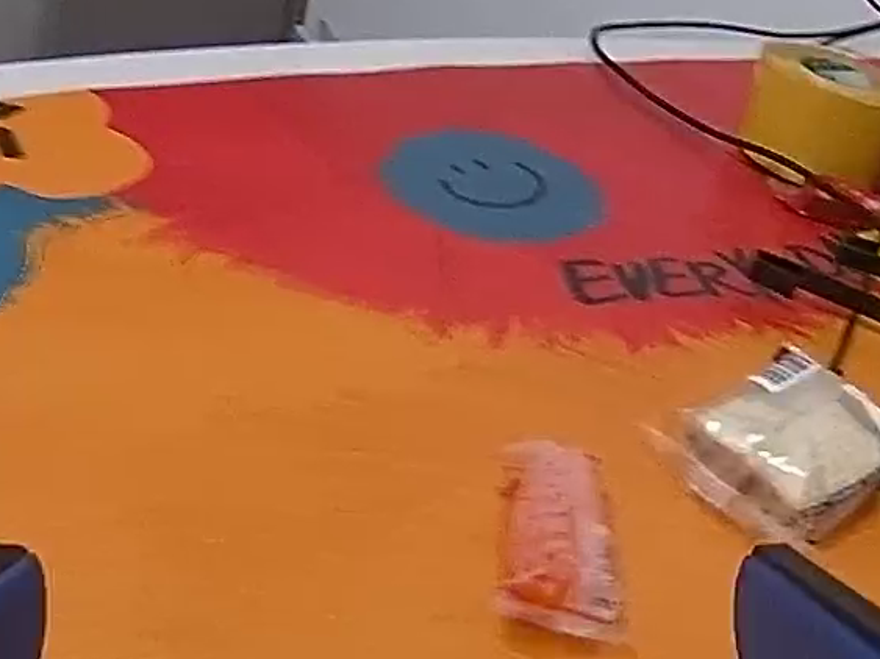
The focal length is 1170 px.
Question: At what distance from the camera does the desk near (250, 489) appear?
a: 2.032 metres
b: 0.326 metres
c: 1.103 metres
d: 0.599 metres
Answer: b: 0.326 metres

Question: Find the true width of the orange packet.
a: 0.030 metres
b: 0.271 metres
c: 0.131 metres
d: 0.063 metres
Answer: a: 0.030 metres

